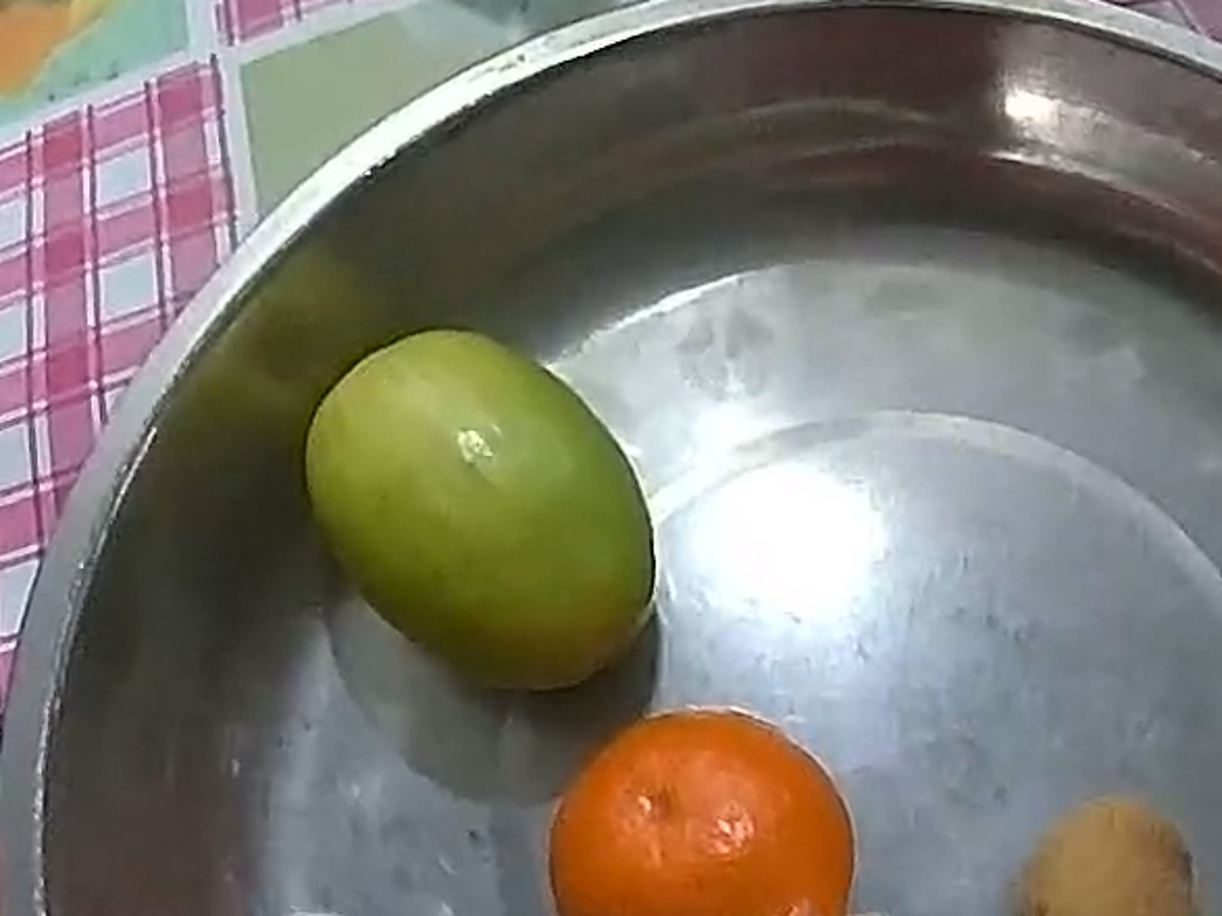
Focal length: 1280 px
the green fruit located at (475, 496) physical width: 5.1 cm
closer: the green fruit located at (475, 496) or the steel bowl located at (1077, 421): the green fruit
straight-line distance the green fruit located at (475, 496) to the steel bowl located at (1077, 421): 9.4 cm
